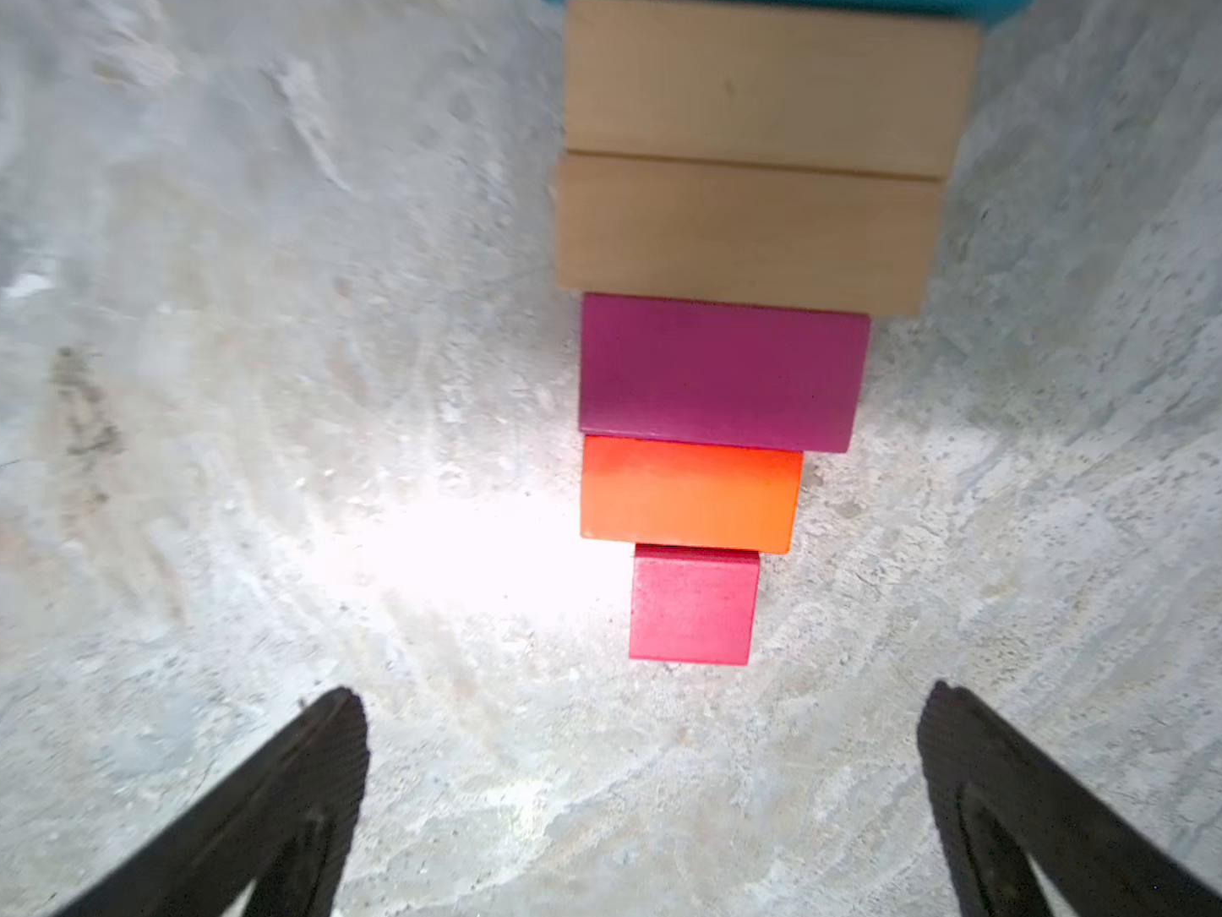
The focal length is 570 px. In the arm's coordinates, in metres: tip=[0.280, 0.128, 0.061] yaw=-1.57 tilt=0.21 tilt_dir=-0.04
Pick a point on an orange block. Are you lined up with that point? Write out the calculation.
Orange block: at (664, 493)
Where the gripper would land: (639, 601)
Gap right in the picture ≈ 0.006 m
Gap up in the picture ≈ 0.028 m
Picture right, in the arm's axes = (cos(yaw), sin(yaw)) = (cos(-1.57), sin(-1.57)) = (0.001, -1.000)
Picture up, in the arm's axes = (-sin(yaw), cos(yaw)) = (1.000, 0.001)
Move = gap right × picture right + gap up × picture up = 0.006 × (0.001, -1.000) + 0.028 × (1.000, 0.001) = (0.028, -0.006) m
New position = tip + move = (0.280, 0.128) + (0.028, -0.006) = (0.308, 0.122) m
Length of the move = √(0.028² + (-0.006)²) = 0.029 m
Lined up (within 0.02 m)? 0.029 ≥ 0.02, so no
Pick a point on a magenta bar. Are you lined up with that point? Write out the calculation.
Magenta bar: at (693, 370)
Where the gripper would land: (639, 601)
Gap right in the picture ≈ 0.011 m
Gap up in the picture ≈ 0.055 m
Picture right, in the arm's axes = (cos(yaw), sin(yaw)) = (cos(-1.57), sin(-1.57)) = (0.001, -1.000)
Picture up, in the arm's axes = (-sin(yaw), cos(yaw)) = (1.000, 0.001)
Move = gap right × picture right + gap up × picture up = 0.011 × (0.001, -1.000) + 0.055 × (1.000, 0.001) = (0.055, -0.011) m
New position = tip + move = (0.280, 0.128) + (0.055, -0.011) = (0.335, 0.117) m
Length of the move = √(0.055² + (-0.011)²) = 0.056 m
Lined up (within 0.02 m)? 0.056 ≥ 0.02, so no
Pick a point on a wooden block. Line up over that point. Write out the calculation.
Wooden block: at (693, 78)
Where the gripper would land: (639, 601)
Gap right in the picture ≈ 0.009 m
Gap up in the picture ≈ 0.108 m
Picture right, in the arm's axes = (cos(yaw), sin(yaw)) = (cos(-1.57), sin(-1.57)) = (0.001, -1.000)
Picture up, in the arm's axes = (-sin(yaw), cos(yaw)) = (1.000, 0.001)
Move = gap right × picture right + gap up × picture up = 0.009 × (0.001, -1.000) + 0.108 × (1.000, 0.001) = (0.108, -0.009) m
New position = tip + move = (0.280, 0.128) + (0.108, -0.009) = (0.388, 0.119) m
Length of the move = √(0.108² + (-0.009)²) = 0.108 m
Already lined up (within 0.02 m)? 0.108 ≥ 0.02, so no
